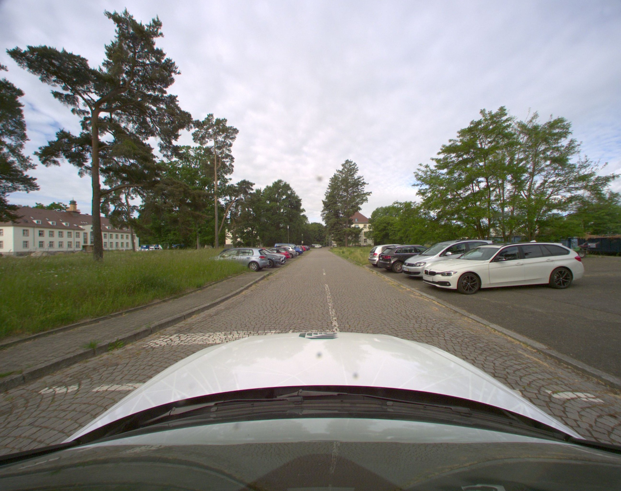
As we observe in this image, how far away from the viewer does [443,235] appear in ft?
54.8

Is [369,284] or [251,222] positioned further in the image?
[251,222]

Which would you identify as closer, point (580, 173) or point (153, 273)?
point (153, 273)

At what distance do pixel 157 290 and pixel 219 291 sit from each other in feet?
5.95

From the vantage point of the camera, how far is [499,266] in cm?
699

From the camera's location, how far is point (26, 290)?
5093mm

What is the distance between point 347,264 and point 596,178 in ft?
53.5

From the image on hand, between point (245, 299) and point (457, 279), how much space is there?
644 cm

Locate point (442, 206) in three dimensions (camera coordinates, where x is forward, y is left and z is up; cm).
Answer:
(1663, -917, 269)

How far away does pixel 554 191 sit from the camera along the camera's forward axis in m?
15.7

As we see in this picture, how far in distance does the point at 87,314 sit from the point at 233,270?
6.89 metres

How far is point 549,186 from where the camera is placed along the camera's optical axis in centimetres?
1680

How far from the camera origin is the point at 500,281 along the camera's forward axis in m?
6.98

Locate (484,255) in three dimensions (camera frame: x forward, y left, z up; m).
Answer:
(8.49, -6.19, -0.41)

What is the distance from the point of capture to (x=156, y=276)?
22.7 ft

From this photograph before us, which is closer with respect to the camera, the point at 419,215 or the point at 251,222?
the point at 419,215

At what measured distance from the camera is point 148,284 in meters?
6.53

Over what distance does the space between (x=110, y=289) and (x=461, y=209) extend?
68.0ft

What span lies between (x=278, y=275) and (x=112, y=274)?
7004 millimetres

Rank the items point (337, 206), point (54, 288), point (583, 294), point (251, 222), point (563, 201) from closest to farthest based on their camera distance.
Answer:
point (54, 288) → point (583, 294) → point (563, 201) → point (251, 222) → point (337, 206)

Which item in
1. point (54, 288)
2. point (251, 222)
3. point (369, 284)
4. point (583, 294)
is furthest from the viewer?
point (251, 222)

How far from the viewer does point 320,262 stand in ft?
70.4

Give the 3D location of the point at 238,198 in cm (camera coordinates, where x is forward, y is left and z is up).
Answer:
(6317, 2068, 1221)
